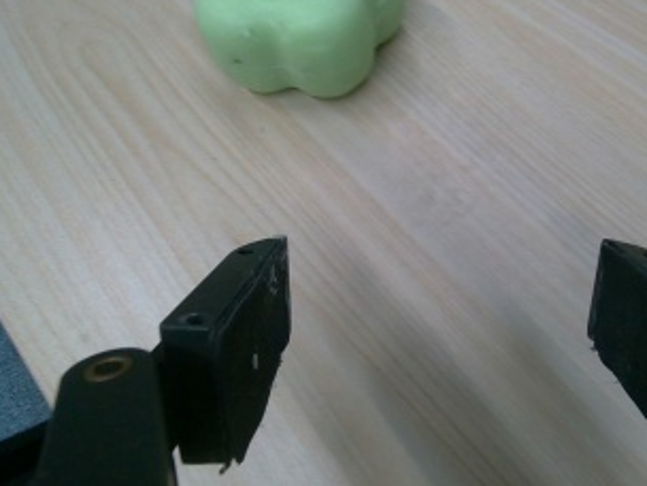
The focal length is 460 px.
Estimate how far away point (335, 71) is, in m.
0.135
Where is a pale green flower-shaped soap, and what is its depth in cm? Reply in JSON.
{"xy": [294, 28], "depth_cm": 12.5}
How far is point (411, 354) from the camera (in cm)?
12.9
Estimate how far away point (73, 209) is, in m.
0.150
